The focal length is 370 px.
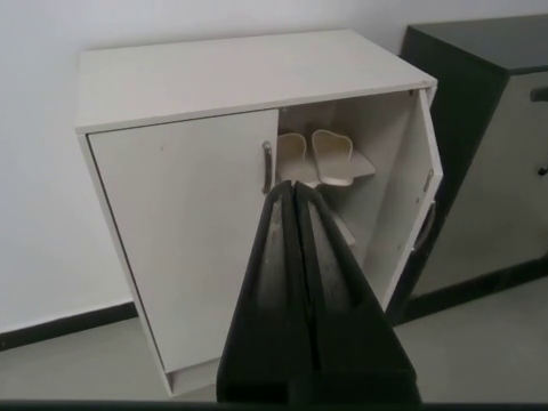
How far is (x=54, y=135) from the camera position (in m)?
0.712

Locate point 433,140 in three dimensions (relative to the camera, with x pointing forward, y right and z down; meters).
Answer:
(0.609, 0.257, -0.104)

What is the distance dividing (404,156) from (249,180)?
0.295m

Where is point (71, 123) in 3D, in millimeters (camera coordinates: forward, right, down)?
(684, -379, -153)

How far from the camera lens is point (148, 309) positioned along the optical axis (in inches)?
26.17

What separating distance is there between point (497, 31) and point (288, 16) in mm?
460

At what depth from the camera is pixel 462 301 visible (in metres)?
1.261

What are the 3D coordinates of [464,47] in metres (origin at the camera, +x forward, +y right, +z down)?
(0.719, 0.361, -0.301)

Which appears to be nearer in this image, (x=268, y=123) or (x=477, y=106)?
(x=268, y=123)

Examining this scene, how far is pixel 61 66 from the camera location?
2.116 ft

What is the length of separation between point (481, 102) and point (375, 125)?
19.0 centimetres

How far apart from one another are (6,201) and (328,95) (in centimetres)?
69.7

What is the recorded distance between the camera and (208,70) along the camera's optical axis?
57.0 centimetres

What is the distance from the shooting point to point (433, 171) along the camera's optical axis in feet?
2.013

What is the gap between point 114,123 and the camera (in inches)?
16.91

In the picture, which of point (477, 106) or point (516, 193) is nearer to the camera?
point (477, 106)

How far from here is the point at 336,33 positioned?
75.2 centimetres

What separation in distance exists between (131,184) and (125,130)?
0.078m

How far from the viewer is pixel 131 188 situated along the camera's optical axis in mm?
492

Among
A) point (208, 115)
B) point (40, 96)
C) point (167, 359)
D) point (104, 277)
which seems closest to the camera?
point (208, 115)

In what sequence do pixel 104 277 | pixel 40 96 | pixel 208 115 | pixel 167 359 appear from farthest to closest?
1. pixel 104 277
2. pixel 167 359
3. pixel 40 96
4. pixel 208 115

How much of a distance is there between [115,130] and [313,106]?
53.1 cm
